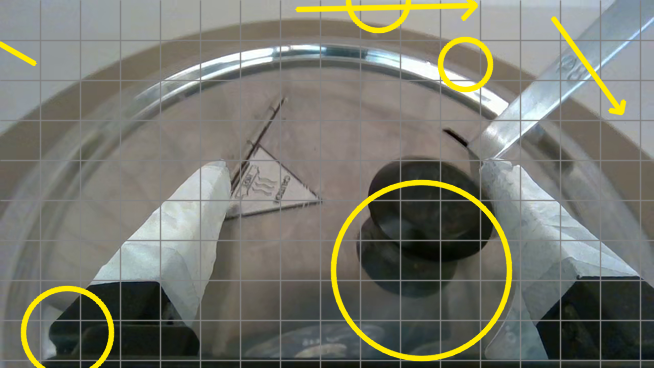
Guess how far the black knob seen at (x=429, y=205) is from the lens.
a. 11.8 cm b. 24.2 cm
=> a
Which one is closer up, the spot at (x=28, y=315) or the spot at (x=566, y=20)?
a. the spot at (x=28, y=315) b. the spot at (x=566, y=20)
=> a
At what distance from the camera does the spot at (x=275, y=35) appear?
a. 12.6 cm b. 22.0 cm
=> b
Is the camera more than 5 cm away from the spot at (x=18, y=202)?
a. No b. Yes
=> b
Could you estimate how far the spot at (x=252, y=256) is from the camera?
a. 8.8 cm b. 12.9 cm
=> b
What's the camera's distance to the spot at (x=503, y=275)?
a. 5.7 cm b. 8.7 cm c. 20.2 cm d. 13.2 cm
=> d
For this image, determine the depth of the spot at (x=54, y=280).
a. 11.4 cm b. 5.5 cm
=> a
